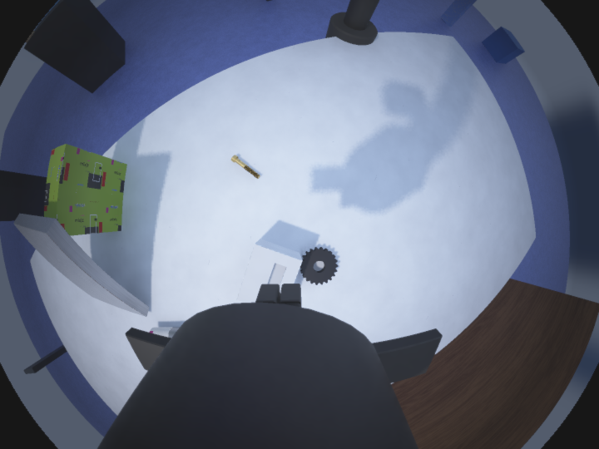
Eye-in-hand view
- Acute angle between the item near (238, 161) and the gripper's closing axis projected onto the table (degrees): 40
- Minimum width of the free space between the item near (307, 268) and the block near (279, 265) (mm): 5
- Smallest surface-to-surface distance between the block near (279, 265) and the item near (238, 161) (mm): 74
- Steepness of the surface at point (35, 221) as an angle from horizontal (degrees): 42
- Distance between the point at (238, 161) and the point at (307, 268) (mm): 158
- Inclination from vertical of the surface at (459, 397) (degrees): 0
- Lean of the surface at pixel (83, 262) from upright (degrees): 0
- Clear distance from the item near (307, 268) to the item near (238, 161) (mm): 109
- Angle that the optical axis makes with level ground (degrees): 85
